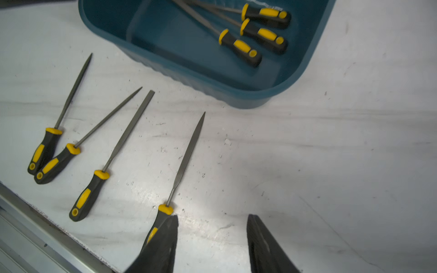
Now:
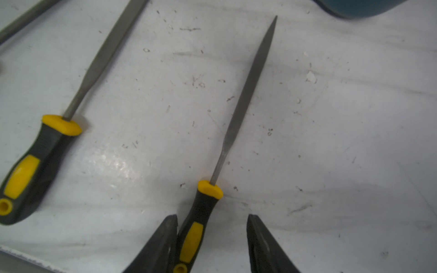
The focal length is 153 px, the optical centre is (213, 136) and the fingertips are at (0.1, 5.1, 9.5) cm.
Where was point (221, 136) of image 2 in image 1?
[174, 178]
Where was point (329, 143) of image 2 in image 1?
[243, 182]
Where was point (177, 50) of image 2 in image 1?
[154, 134]
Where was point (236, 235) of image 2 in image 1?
[184, 241]
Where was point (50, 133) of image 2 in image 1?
[96, 178]
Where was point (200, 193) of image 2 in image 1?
[160, 212]
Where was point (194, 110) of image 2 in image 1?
[161, 164]
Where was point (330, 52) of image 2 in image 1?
[238, 126]
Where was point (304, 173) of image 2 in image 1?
[227, 202]
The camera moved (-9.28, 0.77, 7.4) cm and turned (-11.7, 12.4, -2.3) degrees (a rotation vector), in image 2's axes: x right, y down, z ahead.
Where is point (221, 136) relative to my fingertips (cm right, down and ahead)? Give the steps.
Same point in image 1: (174, 178)
Lens distortion: small
With the camera's turn undone = (174, 178) rotated by (11.7, -12.4, 2.3) degrees = (137, 145)
Disparity in x = 137 - 221 = -84 px
Pixels from centre = 137 - 213 = -76 px
Depth = (focal length · move right - pixels from centre · move ahead) / disparity = (153 · (-9.28) - (-76) · 7.4) / (-84) = (-1419.84 - (-562.4)) / (-84) = -857.44 / (-84) = 10.2 cm
Right of the camera = (x - centre x) · depth / focal length = (221 - 213) · 10.2 / 153 = 0.5 cm
Down from the camera = (y - centre y) · depth / focal length = (136 - 136) · 10.2 / 153 = 0.0 cm
Offset = (right, down, depth) - fingertips = (0.5, 0.0, 10.2) - (0.1, 5.1, 9.5) = (0.4, -5.1, 0.7) cm
Between the fingers? no
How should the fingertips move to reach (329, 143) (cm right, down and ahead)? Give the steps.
Same point in image 1: (243, 182)
Lens distortion: small
With the camera's turn undone = (243, 182) rotated by (11.7, -12.4, 2.3) degrees = (208, 149)
Disparity in x = 208 - 329 = -121 px
Pixels from centre = 208 - 213 = -5 px
Depth = (focal length · move right - pixels from centre · move ahead) / disparity = (153 · (-9.28) - (-5) · 7.4) / (-121) = (-1419.84 - (-37)) / (-121) = -1382.84 / (-121) = 11.4 cm
Right of the camera = (x - centre x) · depth / focal length = (329 - 213) · 11.4 / 153 = 8.6 cm
Down from the camera = (y - centre y) · depth / focal length = (143 - 136) · 11.4 / 153 = 0.5 cm
Offset = (right, down, depth) - fingertips = (8.6, 0.5, 11.4) - (0.1, 5.1, 9.5) = (8.5, -4.6, 1.9) cm
Between the fingers? no
